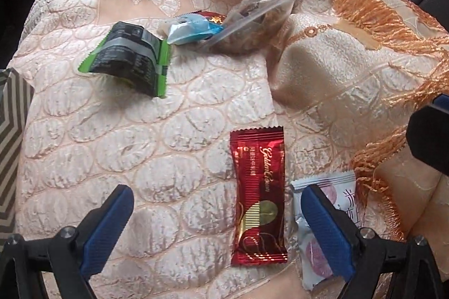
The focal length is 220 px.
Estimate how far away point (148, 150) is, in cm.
13.4
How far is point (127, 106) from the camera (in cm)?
14.6
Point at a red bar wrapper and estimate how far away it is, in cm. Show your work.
Position in the image: (259, 197)
Endpoints: (236, 197), (284, 195)
Span in pixels = sqrt((284 - 236)^2 + (197 - 195)^2) = 48 px
True span: about 2.8 cm
Depth = focal length * true span / span in pixels = 220 * 2.8 / 48 = 12.8 cm
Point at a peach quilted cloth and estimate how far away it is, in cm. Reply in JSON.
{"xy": [156, 165], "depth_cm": 13.0}
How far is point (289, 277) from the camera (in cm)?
11.1
